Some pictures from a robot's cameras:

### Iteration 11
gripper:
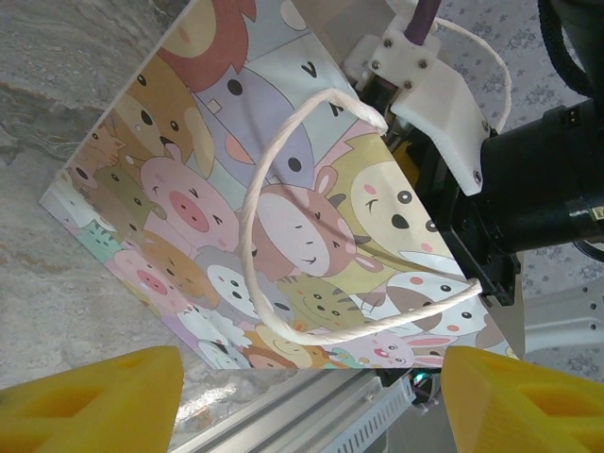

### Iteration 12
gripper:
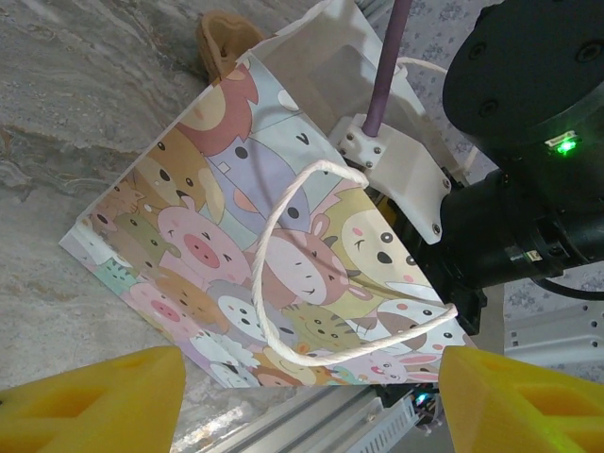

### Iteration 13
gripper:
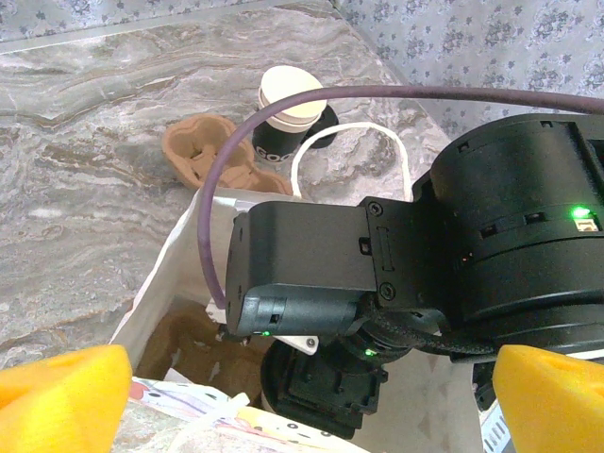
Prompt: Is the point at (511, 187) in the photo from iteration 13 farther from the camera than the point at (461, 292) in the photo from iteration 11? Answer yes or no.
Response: No.

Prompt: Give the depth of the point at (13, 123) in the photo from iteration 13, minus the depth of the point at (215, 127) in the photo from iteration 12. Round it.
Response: 31 cm.


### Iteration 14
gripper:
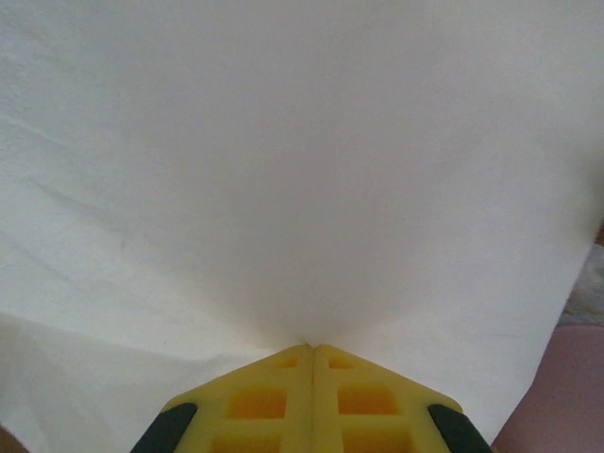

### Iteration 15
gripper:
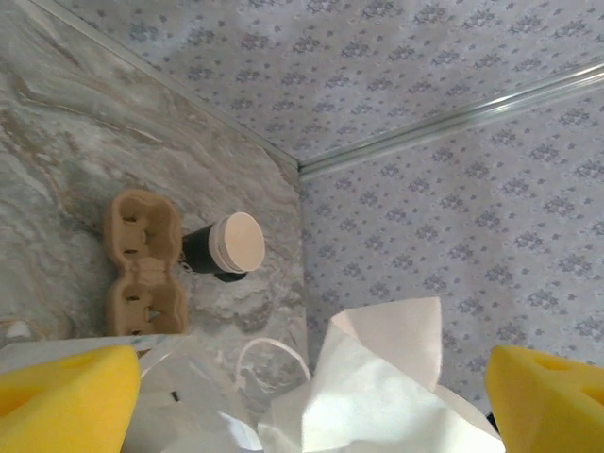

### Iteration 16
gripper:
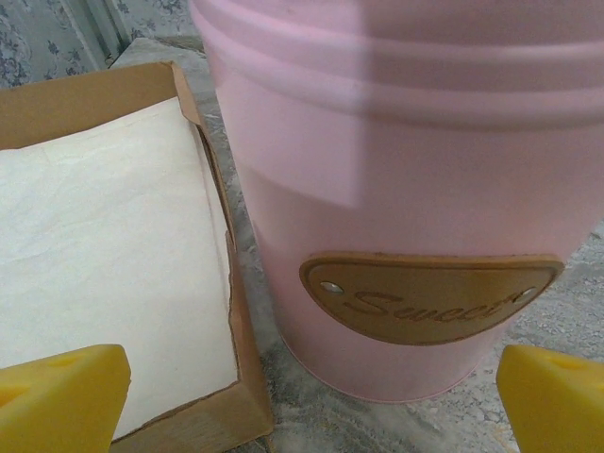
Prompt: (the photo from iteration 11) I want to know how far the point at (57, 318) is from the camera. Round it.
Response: 28 cm.

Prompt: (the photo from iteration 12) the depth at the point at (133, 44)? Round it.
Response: 42 cm.

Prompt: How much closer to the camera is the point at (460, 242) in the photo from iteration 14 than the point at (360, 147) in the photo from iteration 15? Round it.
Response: 83 cm.

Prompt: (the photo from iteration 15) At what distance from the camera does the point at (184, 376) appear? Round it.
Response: 28 cm.

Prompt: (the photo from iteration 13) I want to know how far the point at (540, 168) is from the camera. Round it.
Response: 13 cm.

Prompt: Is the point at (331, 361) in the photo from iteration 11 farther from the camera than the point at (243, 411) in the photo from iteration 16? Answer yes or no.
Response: Yes.

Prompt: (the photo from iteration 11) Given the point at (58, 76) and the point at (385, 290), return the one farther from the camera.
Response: The point at (58, 76).

